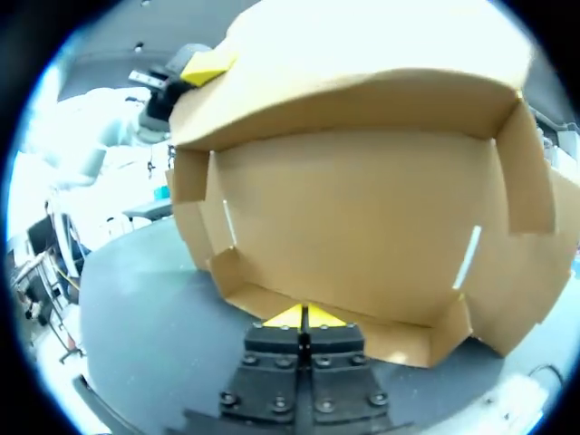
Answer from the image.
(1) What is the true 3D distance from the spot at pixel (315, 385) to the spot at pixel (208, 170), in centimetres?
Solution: 18.8 centimetres.
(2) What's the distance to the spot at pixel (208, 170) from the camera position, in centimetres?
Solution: 16.4 centimetres.
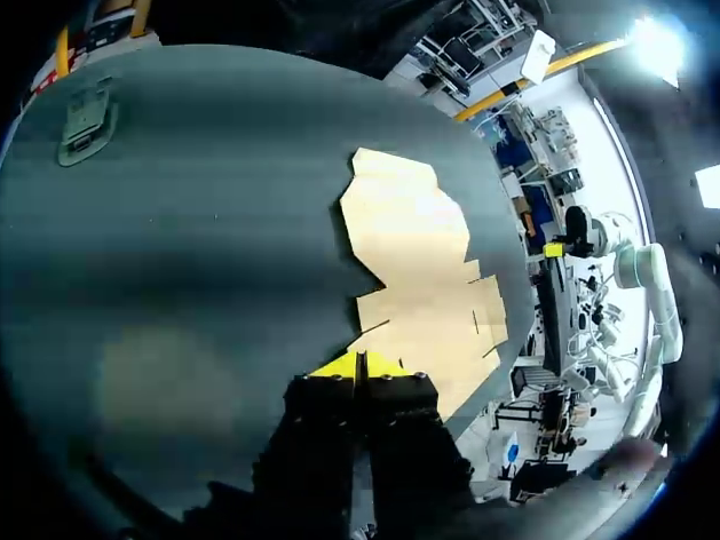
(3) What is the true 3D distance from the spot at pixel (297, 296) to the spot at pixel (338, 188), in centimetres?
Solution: 13.0 centimetres.
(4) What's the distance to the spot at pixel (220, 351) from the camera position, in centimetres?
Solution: 15.9 centimetres.
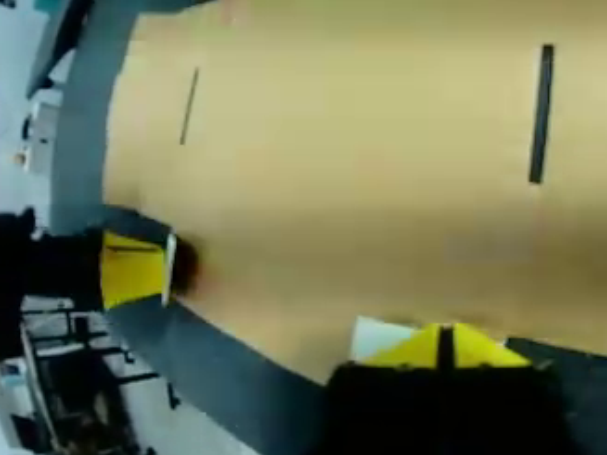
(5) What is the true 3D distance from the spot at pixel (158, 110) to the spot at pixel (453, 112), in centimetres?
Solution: 20.9 centimetres.
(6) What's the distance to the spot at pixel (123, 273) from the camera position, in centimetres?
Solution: 17.3 centimetres.
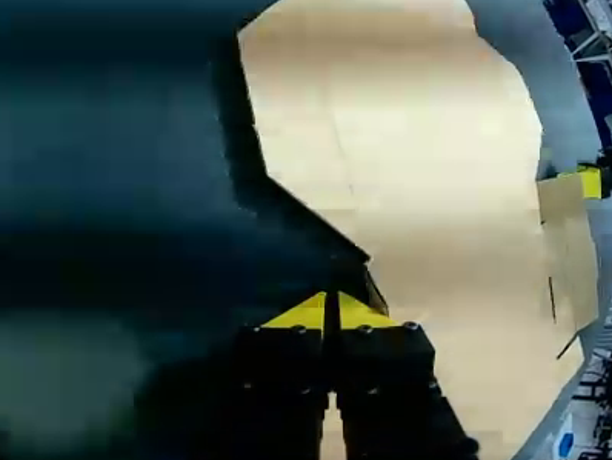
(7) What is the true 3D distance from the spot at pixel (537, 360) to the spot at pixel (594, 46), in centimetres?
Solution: 425.3 centimetres.
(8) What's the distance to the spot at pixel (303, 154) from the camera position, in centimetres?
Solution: 12.5 centimetres.
